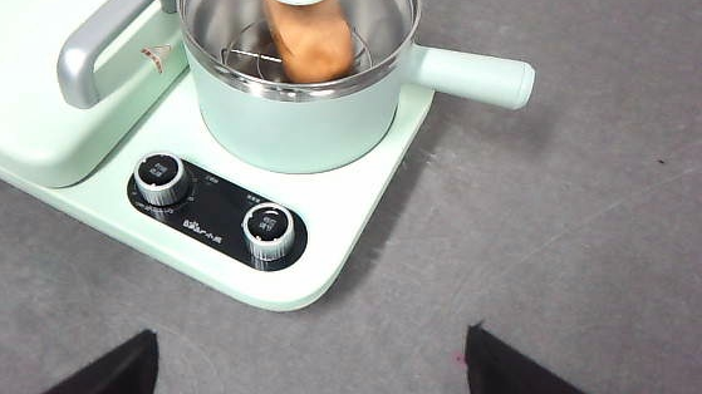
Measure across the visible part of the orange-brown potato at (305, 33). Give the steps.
Actual size ≈ 4.9 cm
Endpoints: (275, 42), (346, 22)
Apparent size = √((346 - 275)² + (42 - 22)²) = 74 px
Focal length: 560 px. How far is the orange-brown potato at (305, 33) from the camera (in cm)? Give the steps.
Depth = focal length × actual size / apparent size = 560 × 4.9 / 74 = 37.1 cm
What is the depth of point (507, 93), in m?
0.374
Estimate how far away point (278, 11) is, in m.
0.359
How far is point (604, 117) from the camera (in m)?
0.510
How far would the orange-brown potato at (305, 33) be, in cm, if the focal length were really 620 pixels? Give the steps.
Depth = focal length × actual size / apparent size = 620 × 4.9 / 74 = 41.1 cm
